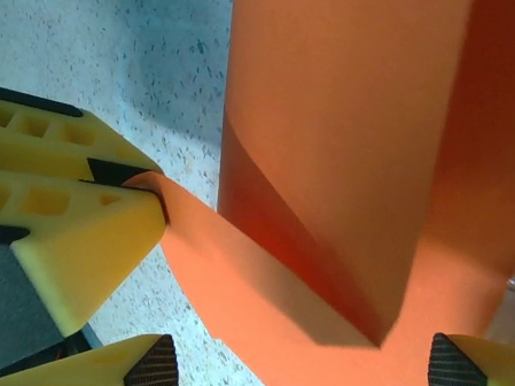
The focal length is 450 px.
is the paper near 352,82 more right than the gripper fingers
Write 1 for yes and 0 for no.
1
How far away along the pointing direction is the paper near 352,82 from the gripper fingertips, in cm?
3.5cm
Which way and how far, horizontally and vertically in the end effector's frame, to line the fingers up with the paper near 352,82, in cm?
right by 1.1cm, up by 4.9cm
